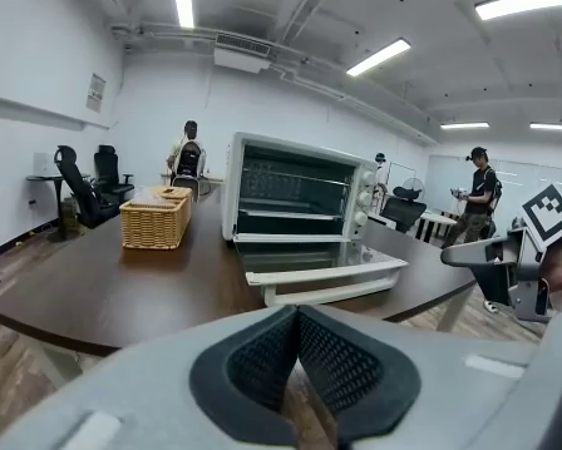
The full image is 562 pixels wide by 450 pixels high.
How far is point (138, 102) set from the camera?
2.706 meters

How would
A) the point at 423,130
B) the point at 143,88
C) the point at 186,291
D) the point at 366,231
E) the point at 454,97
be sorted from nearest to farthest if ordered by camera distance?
the point at 186,291 < the point at 366,231 < the point at 143,88 < the point at 454,97 < the point at 423,130

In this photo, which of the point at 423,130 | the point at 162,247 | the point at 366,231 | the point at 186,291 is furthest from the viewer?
the point at 423,130

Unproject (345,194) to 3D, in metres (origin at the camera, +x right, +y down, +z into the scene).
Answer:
(0.193, -0.090, 0.541)

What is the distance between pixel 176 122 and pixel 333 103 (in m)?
3.405

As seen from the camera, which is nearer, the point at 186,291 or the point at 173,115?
the point at 186,291

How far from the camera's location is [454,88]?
276.4cm

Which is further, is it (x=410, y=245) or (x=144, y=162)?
(x=144, y=162)

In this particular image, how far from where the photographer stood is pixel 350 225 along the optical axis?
54.0cm

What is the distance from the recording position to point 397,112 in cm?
406.7

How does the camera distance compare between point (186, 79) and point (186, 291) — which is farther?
point (186, 79)

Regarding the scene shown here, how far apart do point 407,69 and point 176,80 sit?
15.802 ft

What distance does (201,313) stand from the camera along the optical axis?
0.775 feet

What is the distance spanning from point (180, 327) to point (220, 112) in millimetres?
3953

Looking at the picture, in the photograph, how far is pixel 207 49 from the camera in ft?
8.960

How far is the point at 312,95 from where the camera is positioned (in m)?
3.640

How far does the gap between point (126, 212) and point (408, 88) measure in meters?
5.927

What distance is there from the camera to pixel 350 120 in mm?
4051

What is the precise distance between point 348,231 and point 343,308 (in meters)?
0.308

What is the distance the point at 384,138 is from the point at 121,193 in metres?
5.683

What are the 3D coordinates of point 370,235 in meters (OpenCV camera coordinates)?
(0.372, 0.045, 0.738)

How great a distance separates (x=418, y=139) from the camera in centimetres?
481.5

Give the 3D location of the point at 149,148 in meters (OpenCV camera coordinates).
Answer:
(-2.492, -1.404, 3.052)
